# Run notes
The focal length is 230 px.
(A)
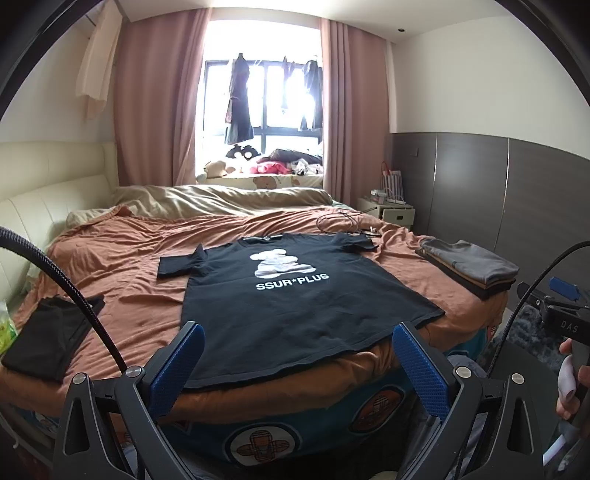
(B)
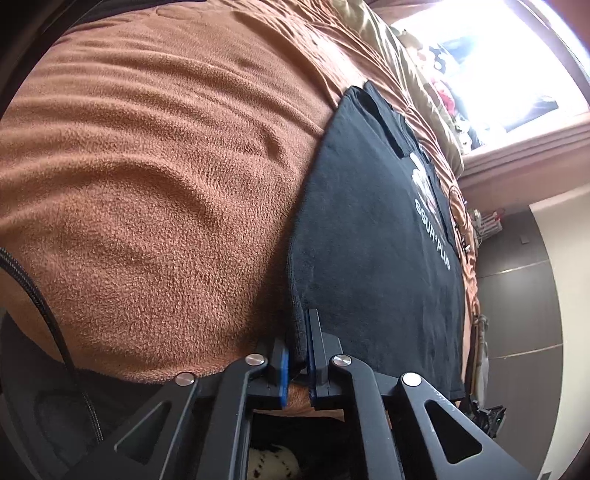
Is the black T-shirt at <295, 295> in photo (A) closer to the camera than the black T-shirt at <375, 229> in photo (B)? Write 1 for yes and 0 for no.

0

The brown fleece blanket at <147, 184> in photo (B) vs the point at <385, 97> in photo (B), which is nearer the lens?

brown fleece blanket at <147, 184> in photo (B)

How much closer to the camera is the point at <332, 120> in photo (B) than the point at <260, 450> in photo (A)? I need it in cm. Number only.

12.0

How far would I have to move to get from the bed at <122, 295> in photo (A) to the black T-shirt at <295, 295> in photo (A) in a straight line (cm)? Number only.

49.0

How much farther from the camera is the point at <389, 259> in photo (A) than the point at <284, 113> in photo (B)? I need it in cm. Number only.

57.1

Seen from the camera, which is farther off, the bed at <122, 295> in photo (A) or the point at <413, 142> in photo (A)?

point at <413, 142> in photo (A)

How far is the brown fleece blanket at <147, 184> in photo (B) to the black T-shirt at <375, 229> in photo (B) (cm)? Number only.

18.6

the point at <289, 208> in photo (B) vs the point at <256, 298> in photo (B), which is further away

point at <289, 208> in photo (B)

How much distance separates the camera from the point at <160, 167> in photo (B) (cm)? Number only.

8.6

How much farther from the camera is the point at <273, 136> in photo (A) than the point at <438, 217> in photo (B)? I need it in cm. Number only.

176.1

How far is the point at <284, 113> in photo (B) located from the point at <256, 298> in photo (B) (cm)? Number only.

15.4

